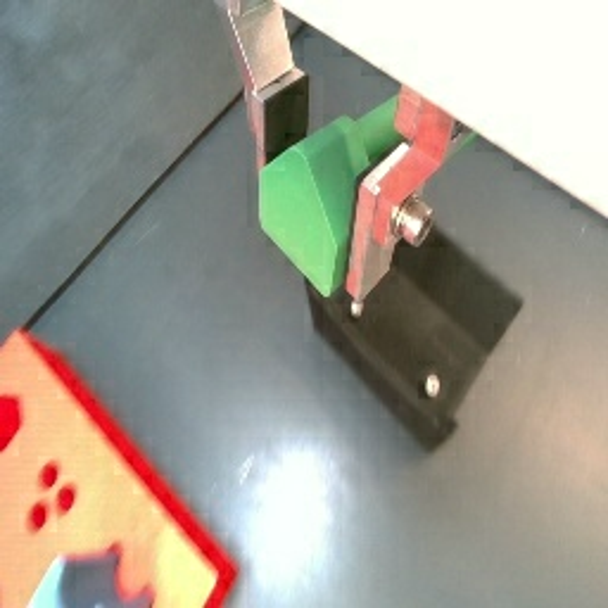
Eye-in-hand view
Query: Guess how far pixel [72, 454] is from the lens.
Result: 267 millimeters
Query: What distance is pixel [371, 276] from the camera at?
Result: 136 millimeters
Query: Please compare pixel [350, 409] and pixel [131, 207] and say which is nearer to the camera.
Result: pixel [350, 409]
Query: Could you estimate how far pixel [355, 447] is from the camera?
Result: 290 millimeters
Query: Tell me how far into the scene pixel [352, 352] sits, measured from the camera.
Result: 276 millimeters
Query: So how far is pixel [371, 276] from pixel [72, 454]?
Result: 247 millimeters
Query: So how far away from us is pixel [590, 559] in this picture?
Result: 248 millimeters
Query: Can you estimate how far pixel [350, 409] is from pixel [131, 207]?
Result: 270 millimeters
